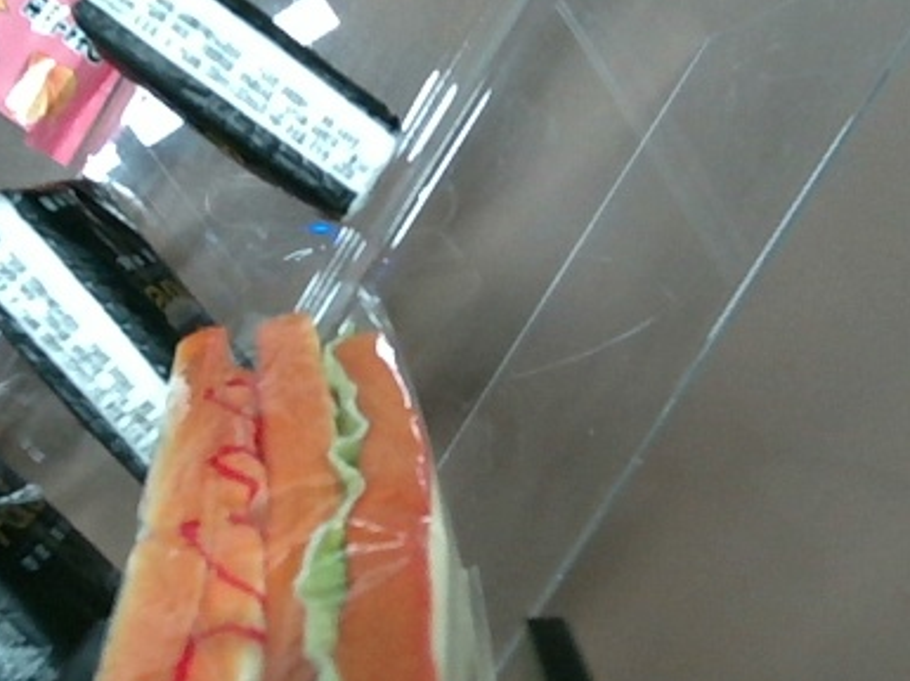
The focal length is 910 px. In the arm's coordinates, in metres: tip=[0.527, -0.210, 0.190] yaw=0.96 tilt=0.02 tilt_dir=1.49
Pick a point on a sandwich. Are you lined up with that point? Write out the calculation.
Sandwich: at (280, 571)
Spot straight below the gripper: (338, 647)
Gap right in the picture ~ -0.007 m
Gap up in the picture ~ 0.021 m
Picture right, in the arm's axes = (cos(yaw), sin(yaw)) = (cos(0.96), sin(0.96)) = (0.574, 0.819)
Picture up, in the arm's axes = (-sin(yaw), cos(yaw)) = (-0.819, 0.574)
Move = gap right * picture right + gap up * picture up = -0.007 * (0.574, 0.819) + 0.021 * (-0.819, 0.574) = (-0.021, 0.006) m
Target = tip + move = (0.527, -0.210) + (-0.021, 0.006) = (0.506, -0.204) m
Length of the move = sqrt((-0.021)**2 + 0.006**2) = 0.022 m
Lined up (within 0.02 m)? 0.022 >= 0.02, so no
